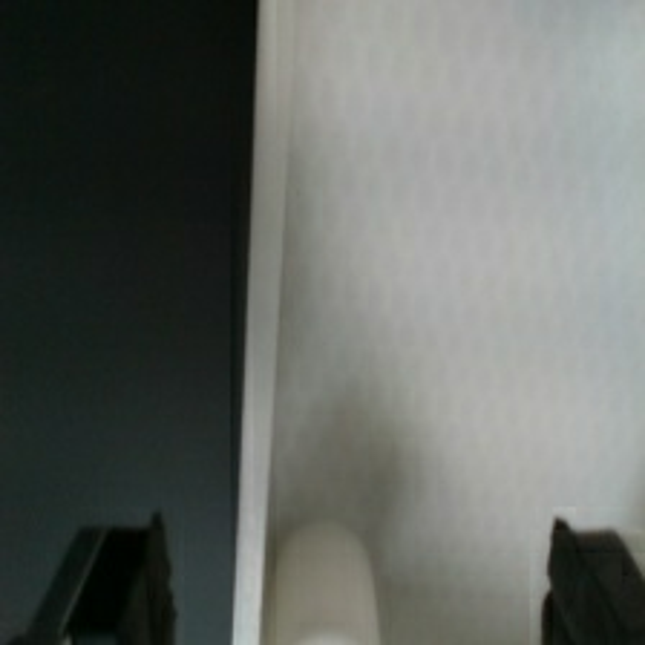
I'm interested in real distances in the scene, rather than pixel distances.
distance the spot at <200, 416> to the spot at <76, 203> - 5cm
the spot at <303, 534> depth from viewpoint - 15cm
the spot at <200, 416> observed depth - 13cm
